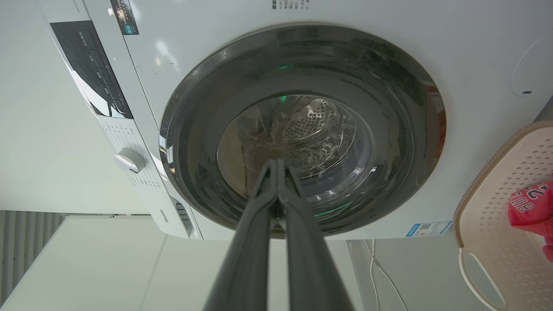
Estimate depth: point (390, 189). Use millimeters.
433 millimeters.
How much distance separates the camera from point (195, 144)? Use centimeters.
35.9 centimeters.
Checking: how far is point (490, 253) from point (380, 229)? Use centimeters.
22.7 centimeters.
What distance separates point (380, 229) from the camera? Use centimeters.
58.5 centimeters.
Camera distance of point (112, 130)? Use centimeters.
40.5 centimeters.
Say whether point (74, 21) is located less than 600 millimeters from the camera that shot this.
Yep.
